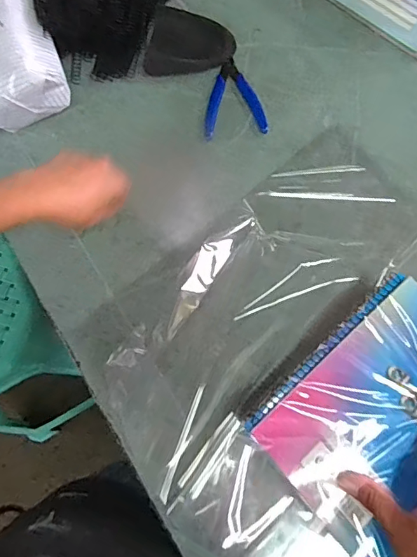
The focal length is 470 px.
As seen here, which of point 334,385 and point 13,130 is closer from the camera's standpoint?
point 334,385

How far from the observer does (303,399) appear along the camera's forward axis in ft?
1.42

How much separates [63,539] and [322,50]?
59.0 centimetres

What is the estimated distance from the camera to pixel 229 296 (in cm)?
49.8

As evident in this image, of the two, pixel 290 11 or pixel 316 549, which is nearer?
pixel 316 549

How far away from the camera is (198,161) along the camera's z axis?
541 millimetres

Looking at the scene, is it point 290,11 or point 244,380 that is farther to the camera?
point 290,11

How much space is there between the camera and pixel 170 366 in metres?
0.49

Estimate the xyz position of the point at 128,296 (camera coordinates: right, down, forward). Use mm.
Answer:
(-84, 15, 511)

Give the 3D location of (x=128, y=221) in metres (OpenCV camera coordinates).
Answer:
(-0.090, -0.066, 0.531)

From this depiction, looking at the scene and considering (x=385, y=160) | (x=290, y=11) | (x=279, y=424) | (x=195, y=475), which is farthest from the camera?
(x=290, y=11)

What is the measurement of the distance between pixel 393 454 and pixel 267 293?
17.8 cm

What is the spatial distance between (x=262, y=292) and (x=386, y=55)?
0.34 m

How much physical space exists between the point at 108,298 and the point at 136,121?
216mm

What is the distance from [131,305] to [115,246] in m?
0.07

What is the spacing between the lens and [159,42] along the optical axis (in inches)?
21.76

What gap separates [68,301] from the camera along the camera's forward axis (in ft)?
1.68

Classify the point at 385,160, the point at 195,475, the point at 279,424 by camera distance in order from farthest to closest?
the point at 385,160 > the point at 195,475 > the point at 279,424

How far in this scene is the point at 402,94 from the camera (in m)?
0.55

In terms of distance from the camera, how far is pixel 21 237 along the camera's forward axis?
54.6 centimetres

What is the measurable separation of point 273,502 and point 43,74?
0.49 meters

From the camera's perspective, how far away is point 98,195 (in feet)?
1.42

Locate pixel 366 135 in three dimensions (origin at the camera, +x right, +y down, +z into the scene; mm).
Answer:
(189, -172, 540)
